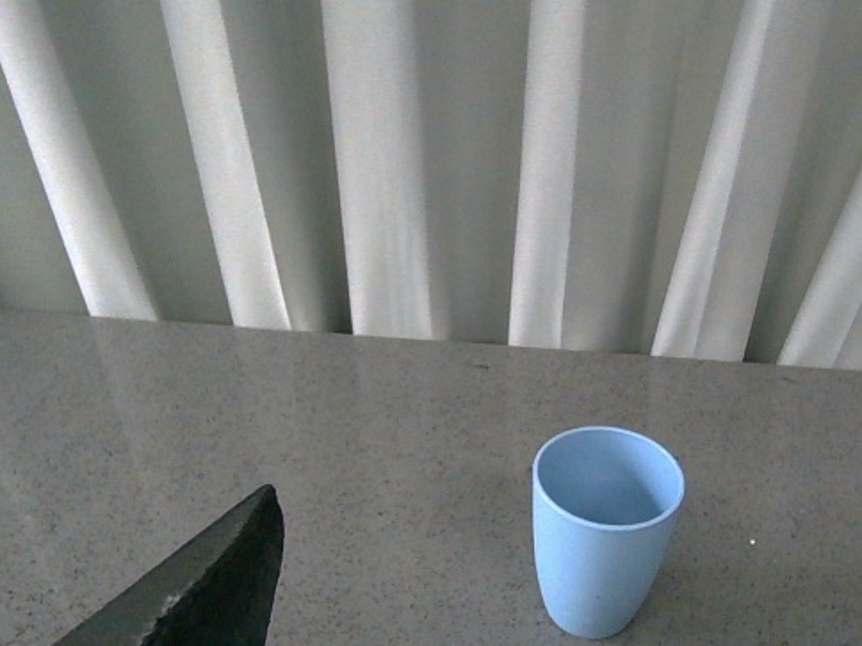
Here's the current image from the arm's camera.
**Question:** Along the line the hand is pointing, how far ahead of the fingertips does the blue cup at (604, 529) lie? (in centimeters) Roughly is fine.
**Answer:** It's 17 centimeters.

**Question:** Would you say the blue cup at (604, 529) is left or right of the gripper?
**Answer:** Right, judging by the image.

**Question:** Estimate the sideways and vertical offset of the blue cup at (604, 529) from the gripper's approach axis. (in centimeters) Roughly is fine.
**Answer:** Shift 4 centimeters right and 17 centimeters down.

